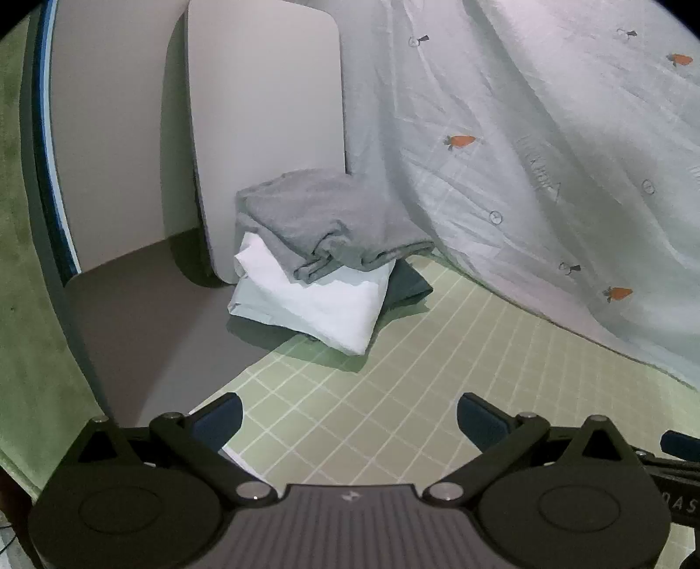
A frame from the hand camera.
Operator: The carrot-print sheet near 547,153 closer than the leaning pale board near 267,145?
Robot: yes
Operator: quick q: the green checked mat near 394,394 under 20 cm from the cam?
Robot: no
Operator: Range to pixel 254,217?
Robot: 52.6 cm
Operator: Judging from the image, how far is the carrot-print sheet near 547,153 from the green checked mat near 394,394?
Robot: 50.5 cm
